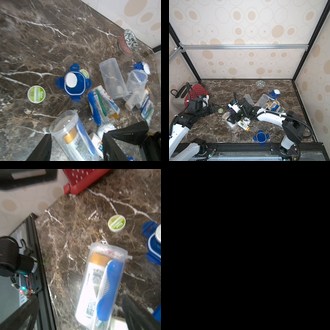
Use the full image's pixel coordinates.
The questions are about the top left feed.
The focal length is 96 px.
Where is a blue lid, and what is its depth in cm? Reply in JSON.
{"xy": [74, 91], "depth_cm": 32.1}
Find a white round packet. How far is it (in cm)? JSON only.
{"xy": [71, 80], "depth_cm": 31.0}
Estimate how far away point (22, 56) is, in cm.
27.1
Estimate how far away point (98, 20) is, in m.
0.478
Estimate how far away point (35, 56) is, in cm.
28.8
